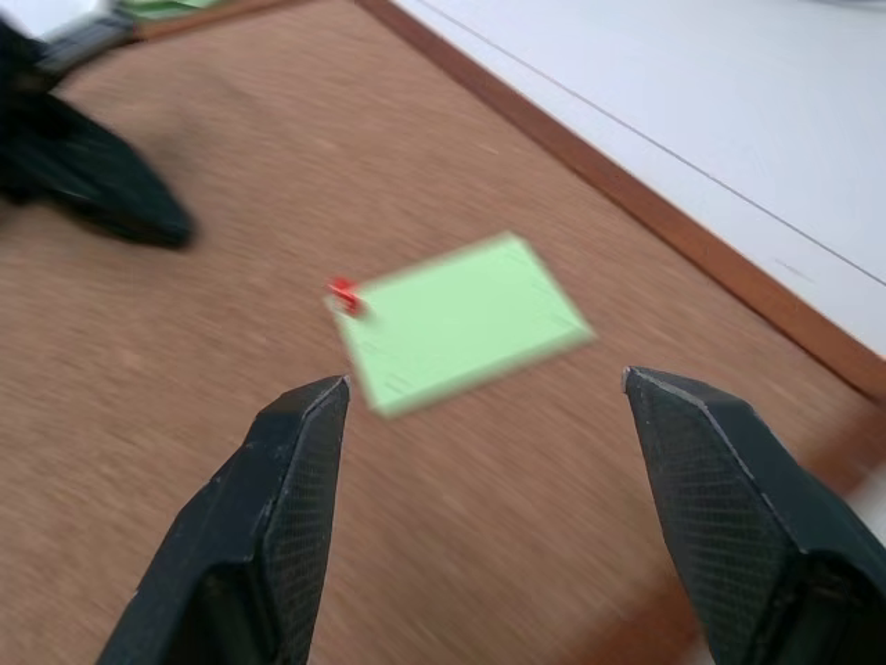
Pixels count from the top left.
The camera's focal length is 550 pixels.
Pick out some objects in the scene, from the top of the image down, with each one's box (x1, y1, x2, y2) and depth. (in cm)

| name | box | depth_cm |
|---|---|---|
| brown cork board | [0, 1, 871, 665] | 14.6 |
| green paper note | [329, 234, 594, 417] | 18.3 |
| red push pin | [329, 278, 363, 316] | 18.9 |

